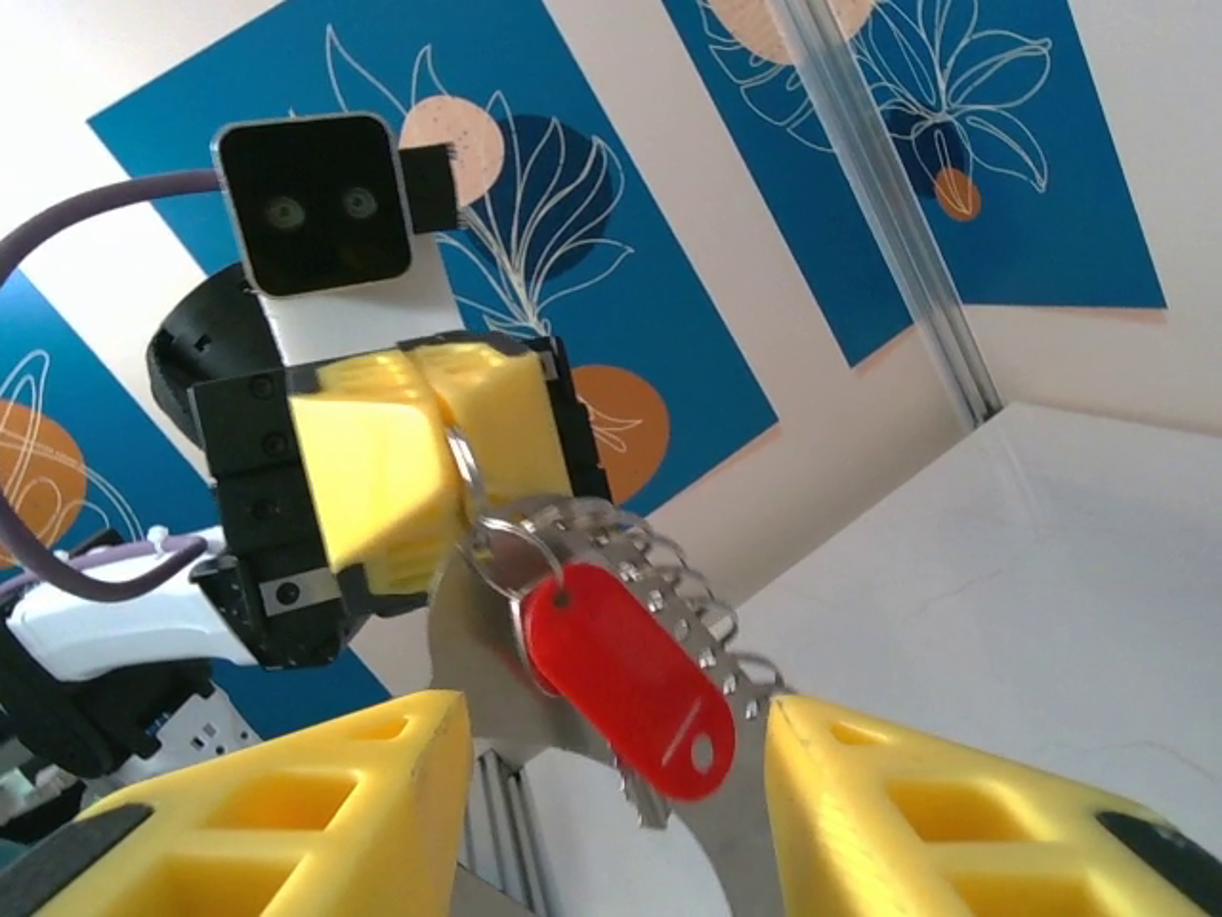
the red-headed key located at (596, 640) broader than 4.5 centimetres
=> no
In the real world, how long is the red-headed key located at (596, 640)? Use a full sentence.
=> The longest side of the red-headed key located at (596, 640) is approximately 4.2 centimetres.
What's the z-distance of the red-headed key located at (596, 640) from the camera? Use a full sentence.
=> Seen from the camera, the red-headed key located at (596, 640) lies at a depth of 12.3 centimetres.
